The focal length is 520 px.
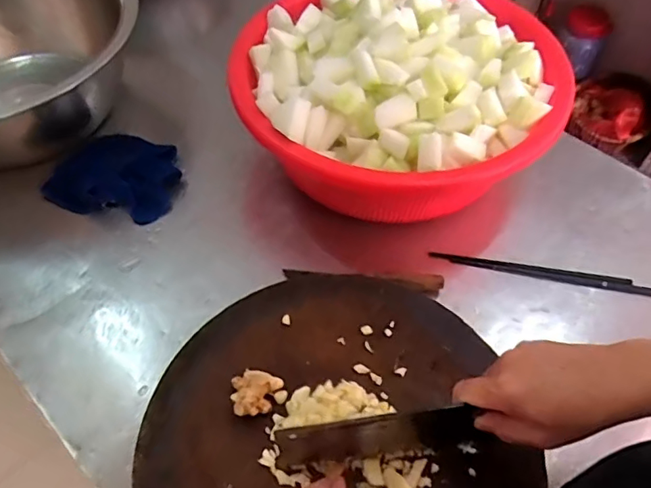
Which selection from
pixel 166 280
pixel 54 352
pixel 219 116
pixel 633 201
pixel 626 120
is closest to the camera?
pixel 54 352

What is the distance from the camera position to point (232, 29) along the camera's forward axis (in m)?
1.223

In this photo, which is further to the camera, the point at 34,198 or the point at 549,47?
the point at 34,198

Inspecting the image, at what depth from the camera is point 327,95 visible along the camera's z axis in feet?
1.991

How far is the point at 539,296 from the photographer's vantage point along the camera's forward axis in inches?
26.02

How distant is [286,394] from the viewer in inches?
20.62

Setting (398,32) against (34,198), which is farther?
(34,198)

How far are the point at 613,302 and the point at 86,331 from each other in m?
0.656

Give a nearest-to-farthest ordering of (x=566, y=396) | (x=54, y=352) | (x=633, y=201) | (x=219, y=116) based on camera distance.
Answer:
(x=566, y=396) < (x=54, y=352) < (x=633, y=201) < (x=219, y=116)

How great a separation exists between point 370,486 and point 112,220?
20.09 inches

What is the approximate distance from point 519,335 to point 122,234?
1.784ft

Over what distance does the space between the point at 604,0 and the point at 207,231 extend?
200.0cm

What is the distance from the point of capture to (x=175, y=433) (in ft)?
1.639

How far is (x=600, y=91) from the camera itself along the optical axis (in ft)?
6.917

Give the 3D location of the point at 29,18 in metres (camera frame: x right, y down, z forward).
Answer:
(-0.497, -0.378, 0.869)

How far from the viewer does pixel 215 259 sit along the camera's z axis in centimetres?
69.8

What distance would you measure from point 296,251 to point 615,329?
406 millimetres

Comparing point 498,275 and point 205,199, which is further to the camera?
point 205,199

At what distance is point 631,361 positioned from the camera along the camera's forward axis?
14.79 inches

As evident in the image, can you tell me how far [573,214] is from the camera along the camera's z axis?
74.0cm

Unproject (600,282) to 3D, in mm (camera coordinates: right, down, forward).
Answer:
(350, 49, 660)

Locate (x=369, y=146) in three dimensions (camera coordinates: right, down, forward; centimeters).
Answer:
(5.2, -11.4, 60.6)

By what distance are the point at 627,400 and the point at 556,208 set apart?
0.438m
